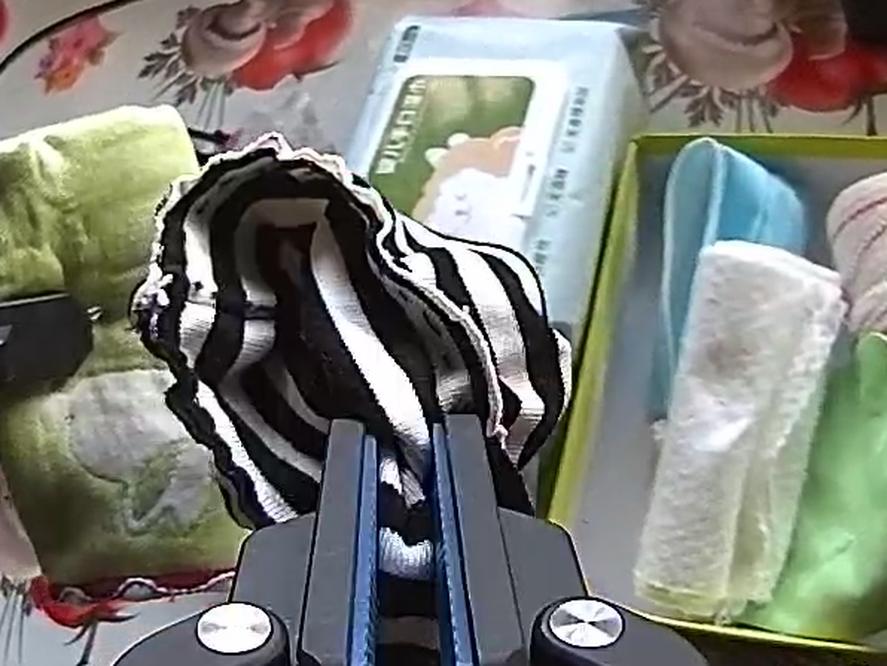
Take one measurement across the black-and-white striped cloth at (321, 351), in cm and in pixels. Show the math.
Real size ≈ 6.5 cm
Endpoints: (140, 288), (552, 431)
Size in pixels = √((552 − 140)² + (431 − 288)²) = 436 px
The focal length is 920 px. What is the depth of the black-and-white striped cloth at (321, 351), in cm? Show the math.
Distance = focal length × real size ÷ size in pixels = 920 × 6.5 ÷ 436 = 13.7 cm
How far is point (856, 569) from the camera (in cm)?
20.0
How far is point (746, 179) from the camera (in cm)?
26.8
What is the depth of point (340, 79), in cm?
41.1
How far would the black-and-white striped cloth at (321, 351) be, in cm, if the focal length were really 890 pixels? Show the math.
Distance = focal length × real size ÷ size in pixels = 890 × 6.5 ÷ 436 = 13.3 cm
